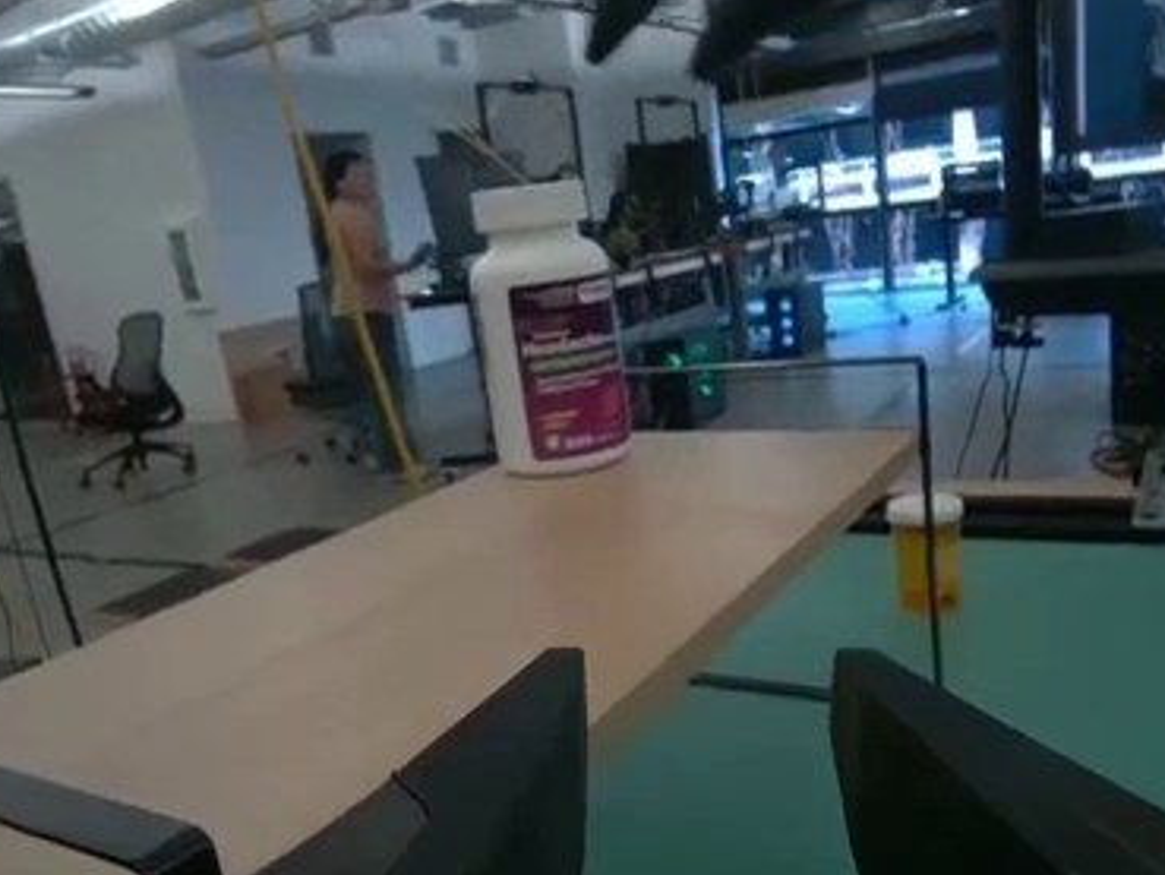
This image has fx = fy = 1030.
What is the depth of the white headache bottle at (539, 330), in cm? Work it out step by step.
Real span ≈ 6.0 cm
Edge pixels: (481, 338), (612, 321)
Apparent span = √((612 - 481)² + (338 - 321)²) = 132 px
Distance from the camera = focal length × real span / apparent span = 1030 × 6.0 / 132 = 46.8 cm
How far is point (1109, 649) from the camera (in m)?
0.553
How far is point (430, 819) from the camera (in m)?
0.068
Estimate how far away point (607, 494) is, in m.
0.440
